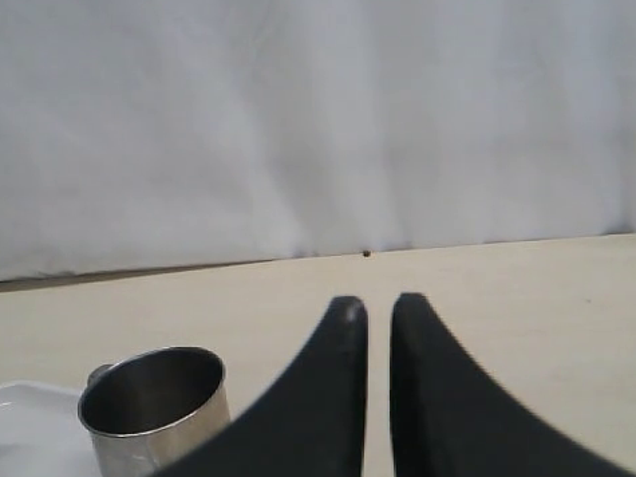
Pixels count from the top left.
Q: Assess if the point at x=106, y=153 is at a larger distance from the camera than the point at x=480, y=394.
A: Yep
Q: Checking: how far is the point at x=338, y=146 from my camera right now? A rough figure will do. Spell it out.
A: Twenty-seven inches
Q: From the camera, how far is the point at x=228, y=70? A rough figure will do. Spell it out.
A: Twenty-six inches
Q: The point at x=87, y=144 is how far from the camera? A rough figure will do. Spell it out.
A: Twenty-seven inches
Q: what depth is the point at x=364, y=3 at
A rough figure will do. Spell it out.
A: Twenty-five inches
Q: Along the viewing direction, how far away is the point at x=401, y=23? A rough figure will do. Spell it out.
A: Twenty-five inches
